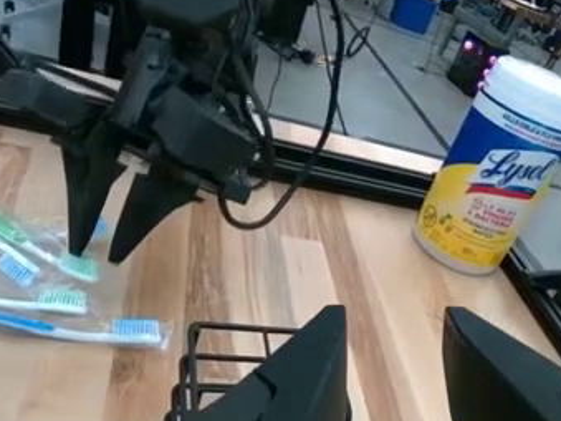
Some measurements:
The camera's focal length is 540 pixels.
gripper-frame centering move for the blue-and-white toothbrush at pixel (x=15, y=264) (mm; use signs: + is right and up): [-248, -98]
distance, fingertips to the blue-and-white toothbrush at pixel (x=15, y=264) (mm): 369
